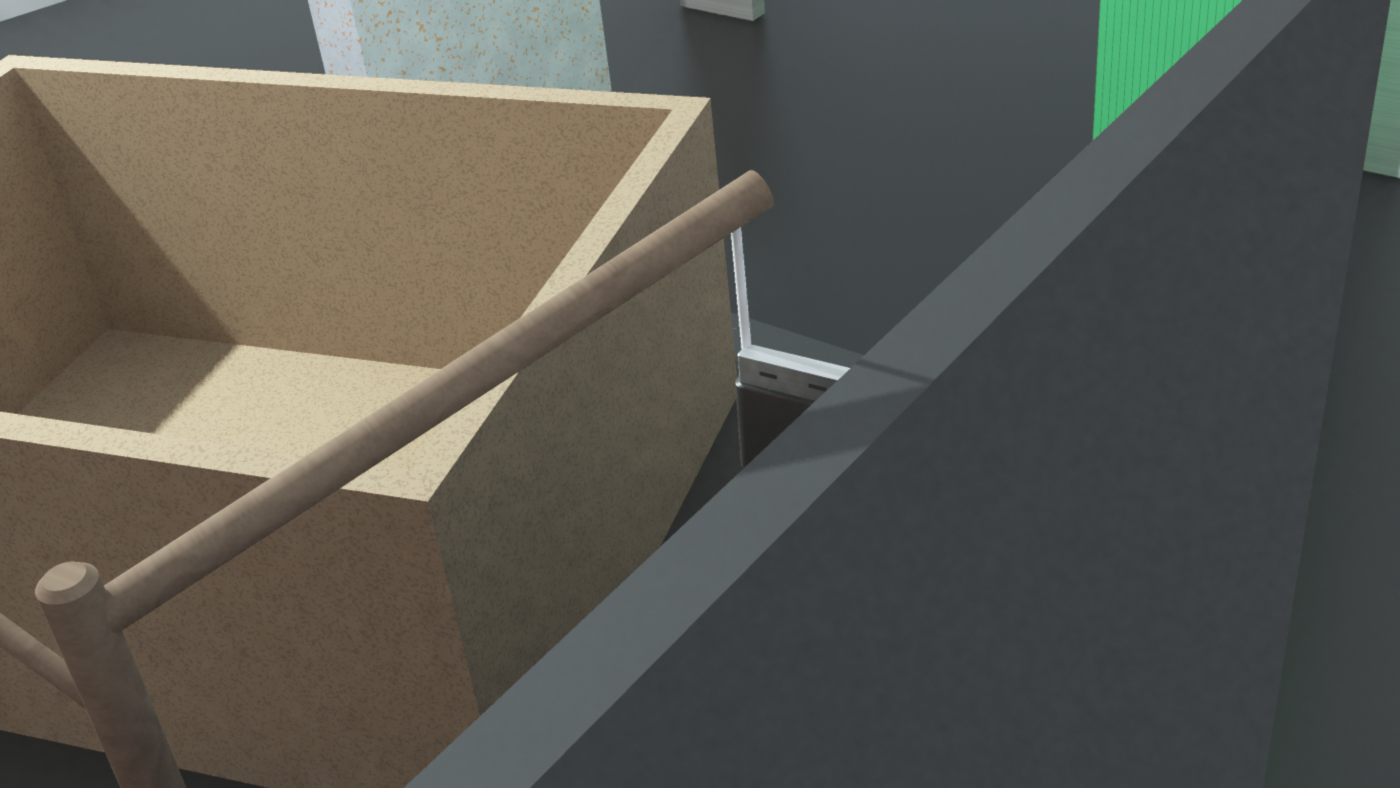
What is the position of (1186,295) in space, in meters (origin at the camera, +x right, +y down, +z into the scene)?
(0.156, -0.032, 0.526)

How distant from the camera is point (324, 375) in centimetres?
90.5

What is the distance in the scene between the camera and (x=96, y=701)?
0.35m

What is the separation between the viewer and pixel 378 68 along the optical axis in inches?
90.32

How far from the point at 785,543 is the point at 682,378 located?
0.42m

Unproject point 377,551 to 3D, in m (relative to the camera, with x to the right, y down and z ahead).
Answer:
(-0.110, 0.054, 0.558)

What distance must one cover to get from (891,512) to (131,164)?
625 millimetres

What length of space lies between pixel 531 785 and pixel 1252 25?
1.204 feet

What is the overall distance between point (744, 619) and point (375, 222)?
0.56 metres

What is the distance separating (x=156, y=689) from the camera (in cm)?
65.1

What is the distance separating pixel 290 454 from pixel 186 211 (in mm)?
375

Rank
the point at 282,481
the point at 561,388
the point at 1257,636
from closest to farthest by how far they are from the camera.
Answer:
1. the point at 282,481
2. the point at 561,388
3. the point at 1257,636

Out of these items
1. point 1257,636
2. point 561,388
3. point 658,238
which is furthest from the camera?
point 1257,636

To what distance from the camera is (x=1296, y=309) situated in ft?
2.12

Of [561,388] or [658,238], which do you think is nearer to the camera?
[658,238]

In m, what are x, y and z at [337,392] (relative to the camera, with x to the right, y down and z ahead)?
(-0.197, -0.001, 0.890)

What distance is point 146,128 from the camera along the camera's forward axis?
2.838 feet

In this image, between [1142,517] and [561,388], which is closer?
[1142,517]

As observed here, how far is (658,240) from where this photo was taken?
0.38 meters

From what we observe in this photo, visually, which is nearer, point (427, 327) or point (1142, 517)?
point (1142, 517)

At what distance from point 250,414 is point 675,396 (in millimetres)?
259

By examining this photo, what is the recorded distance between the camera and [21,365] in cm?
90.1

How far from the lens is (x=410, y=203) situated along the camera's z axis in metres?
0.84
